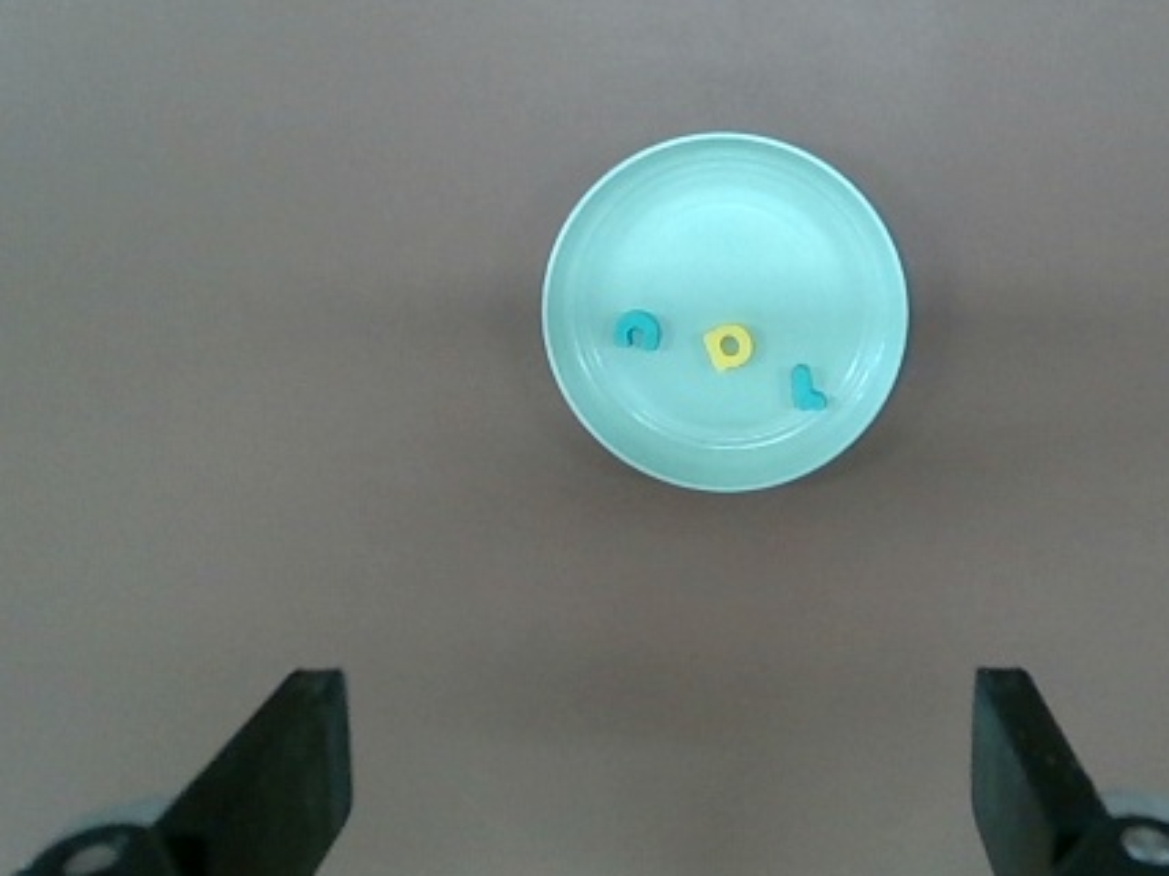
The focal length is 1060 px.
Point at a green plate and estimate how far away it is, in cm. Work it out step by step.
Position in the image: (724, 209)
Edge pixels: (543, 313), (907, 313)
Size in pixels = 907 - 543 = 364 px
Real size ≈ 19.7 cm
Distance from the camera = focal length × real size / size in pixels = 1060 × 19.7 / 364 = 57.4 cm
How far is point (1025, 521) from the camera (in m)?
0.61
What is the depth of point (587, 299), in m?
0.59
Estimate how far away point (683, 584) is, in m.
0.63
